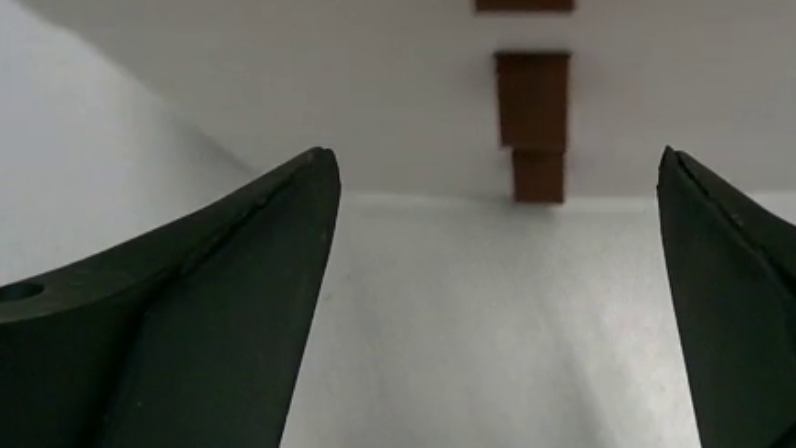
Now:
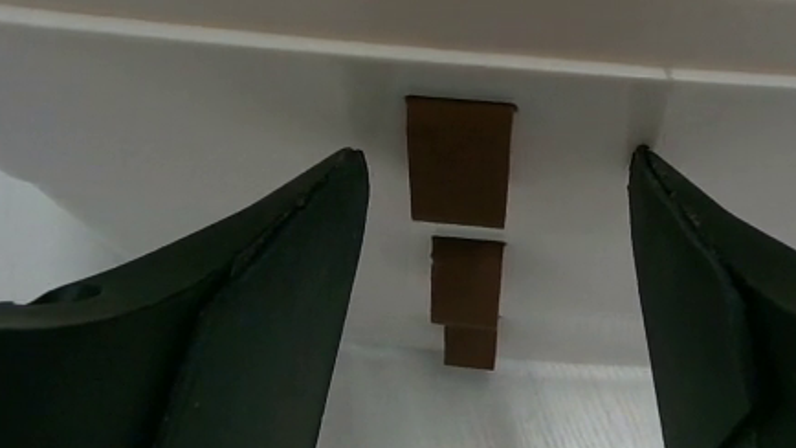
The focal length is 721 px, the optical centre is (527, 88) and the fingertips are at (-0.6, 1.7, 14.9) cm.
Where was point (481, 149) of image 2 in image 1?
out of view
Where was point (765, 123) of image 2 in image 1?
out of view
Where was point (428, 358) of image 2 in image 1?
[495, 203]
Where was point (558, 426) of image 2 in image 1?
[632, 282]
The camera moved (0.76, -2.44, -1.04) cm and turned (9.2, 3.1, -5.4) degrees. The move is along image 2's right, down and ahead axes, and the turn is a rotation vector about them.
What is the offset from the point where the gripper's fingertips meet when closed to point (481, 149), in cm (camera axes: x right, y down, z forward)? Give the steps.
Match in image 1: out of view, so can't triangulate
Depth by eye ≈ 13.8 cm
Right of the camera = (x - centre x) · depth / focal length = (481 - 527) · 13.8 / 721 = -0.9 cm
Down from the camera = (y - centre y) · depth / focal length = (149 - 88) · 13.8 / 721 = 1.2 cm
From the fingertips = (right, down, depth) - fingertips = (-0.9, 1.2, 13.8) - (-0.6, 1.7, 14.9) = (-0.3, -0.5, -1.1) cm
Is that point where the fingertips would close? maybe
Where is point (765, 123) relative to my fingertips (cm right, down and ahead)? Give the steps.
Match in image 1: out of view, so can't triangulate
Depth by eye ≈ 13.3 cm
Right of the camera = (x - centre x) · depth / focal length = (765 - 527) · 13.3 / 721 = 4.4 cm
Down from the camera = (y - centre y) · depth / focal length = (123 - 88) · 13.3 / 721 = 0.6 cm
From the fingertips = (right, down, depth) - fingertips = (4.4, 0.6, 13.3) - (-0.6, 1.7, 14.9) = (5.0, -1.1, -1.6) cm
Is that point where the fingertips would close? no
